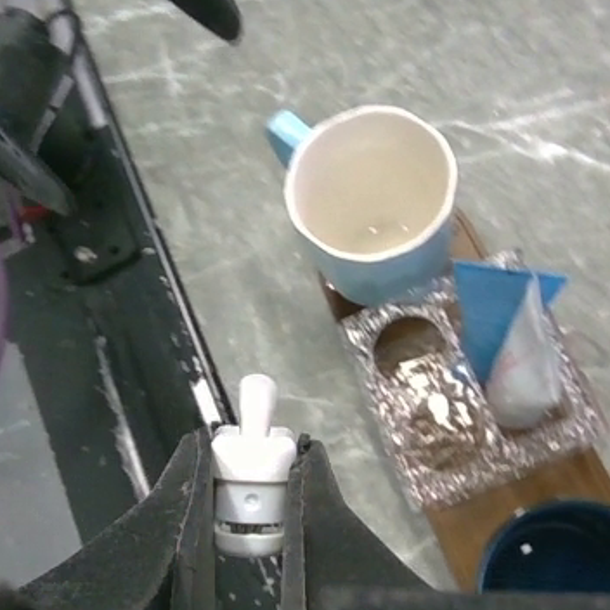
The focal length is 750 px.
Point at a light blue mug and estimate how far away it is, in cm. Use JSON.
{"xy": [368, 163], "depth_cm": 40.3}
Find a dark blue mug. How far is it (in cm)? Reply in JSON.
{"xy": [577, 548], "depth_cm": 40.5}
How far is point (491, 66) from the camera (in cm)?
52.1
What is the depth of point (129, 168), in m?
0.557
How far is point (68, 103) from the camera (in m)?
0.582
